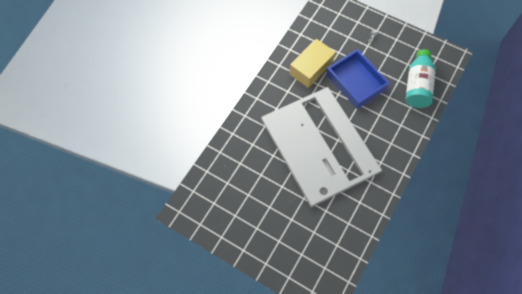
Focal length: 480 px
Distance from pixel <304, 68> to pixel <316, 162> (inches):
8.2
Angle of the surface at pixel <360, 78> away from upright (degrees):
90
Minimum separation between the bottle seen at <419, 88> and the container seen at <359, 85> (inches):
1.5
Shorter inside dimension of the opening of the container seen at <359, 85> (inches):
3.0
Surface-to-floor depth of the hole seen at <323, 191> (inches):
0.4
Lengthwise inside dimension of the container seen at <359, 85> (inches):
3.8
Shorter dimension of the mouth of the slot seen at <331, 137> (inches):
1.3
